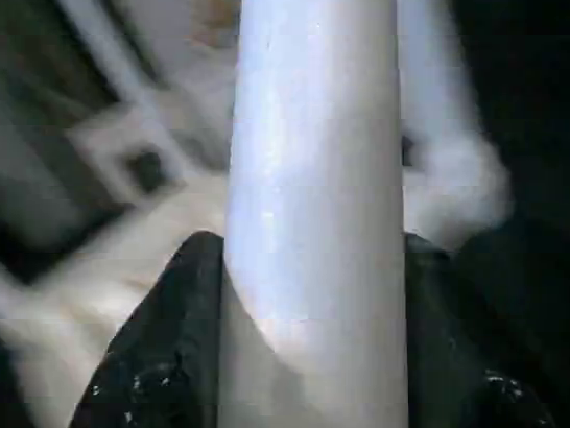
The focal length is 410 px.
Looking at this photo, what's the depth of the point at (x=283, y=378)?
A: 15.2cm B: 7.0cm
B
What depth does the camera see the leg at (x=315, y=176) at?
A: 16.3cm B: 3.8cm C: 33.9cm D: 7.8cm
D
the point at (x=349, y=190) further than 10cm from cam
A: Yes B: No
B
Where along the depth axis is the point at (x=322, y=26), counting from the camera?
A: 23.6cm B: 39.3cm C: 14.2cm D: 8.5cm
D
